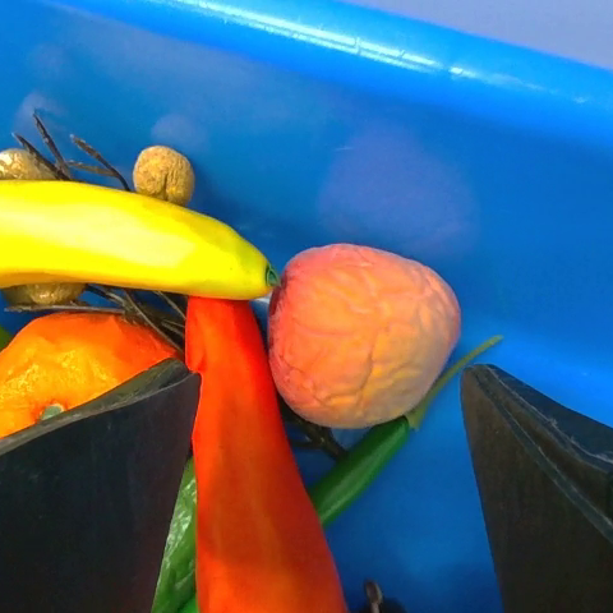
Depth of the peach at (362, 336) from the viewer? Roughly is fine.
The depth of the peach at (362, 336) is 6 inches.
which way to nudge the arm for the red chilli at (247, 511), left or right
In this image, the red chilli at (247, 511) sits on the gripper's left.
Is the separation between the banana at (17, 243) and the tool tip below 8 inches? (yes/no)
Yes.
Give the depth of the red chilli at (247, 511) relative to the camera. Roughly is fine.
From where the picture was taken, the red chilli at (247, 511) is about 6 inches away.
